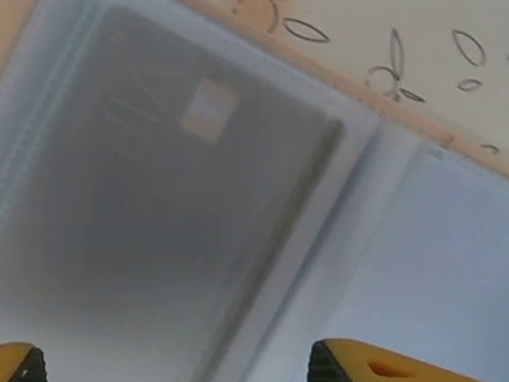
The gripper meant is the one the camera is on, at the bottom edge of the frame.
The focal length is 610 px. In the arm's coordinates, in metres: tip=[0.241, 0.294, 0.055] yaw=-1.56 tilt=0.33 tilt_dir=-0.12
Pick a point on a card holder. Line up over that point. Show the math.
Card holder: at (136, 191)
Going straight down, the gripper lands at: (169, 276)
Offset right in the image ≈ -0.007 m
Offset up in the image ≈ 0.019 m
Image right, in the arm's axes = (cos(yaw), sin(yaw)) = (cos(-1.56), sin(-1.56)) = (0.011, -1.000)
Image up, in the arm's axes = (-sin(yaw), cos(yaw)) = (1.000, 0.011)
Move = offset right × image right + offset up × image up = -0.007 × (0.011, -1.000) + 0.019 × (1.000, 0.011) = (0.019, 0.007) m
New position = tip + move = (0.241, 0.294) + (0.019, 0.007) = (0.260, 0.301) m
Length of the move = √(0.019² + 0.007²) = 0.02025 m
Lined up before the move (within 0.02 m)? 0.02025 ≥ 0.02, so no
